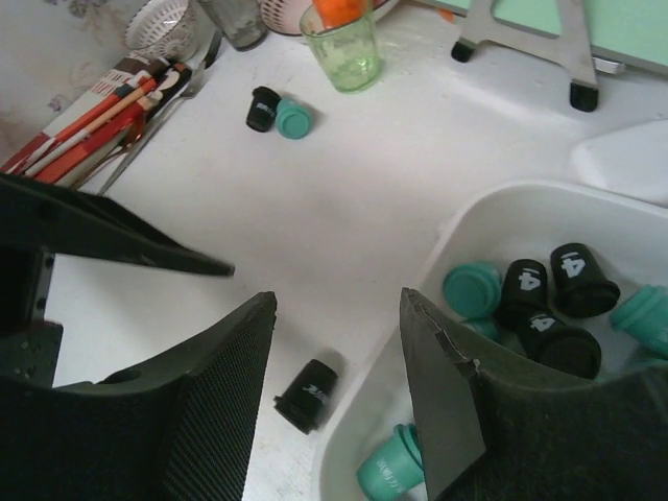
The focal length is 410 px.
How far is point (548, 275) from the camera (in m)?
0.278
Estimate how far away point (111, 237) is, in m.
0.160
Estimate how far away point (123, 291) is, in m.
0.414
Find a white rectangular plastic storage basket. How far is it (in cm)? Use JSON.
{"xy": [518, 219], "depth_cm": 27.2}
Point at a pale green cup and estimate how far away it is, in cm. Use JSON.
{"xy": [344, 49], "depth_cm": 40.0}
